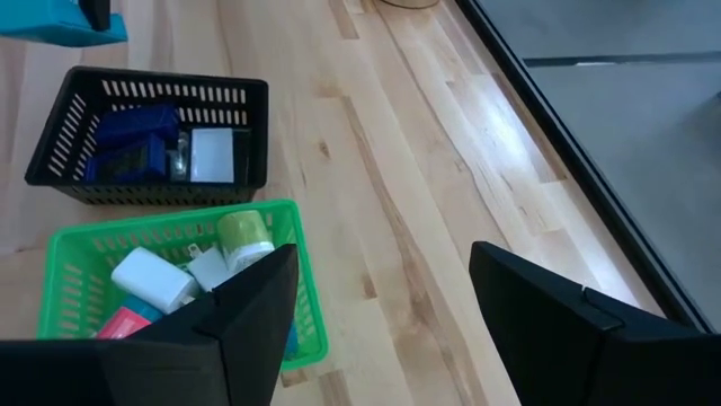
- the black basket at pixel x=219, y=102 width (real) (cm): 11
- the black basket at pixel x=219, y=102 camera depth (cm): 33
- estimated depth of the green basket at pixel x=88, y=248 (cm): 24
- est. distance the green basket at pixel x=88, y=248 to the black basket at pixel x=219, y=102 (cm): 16
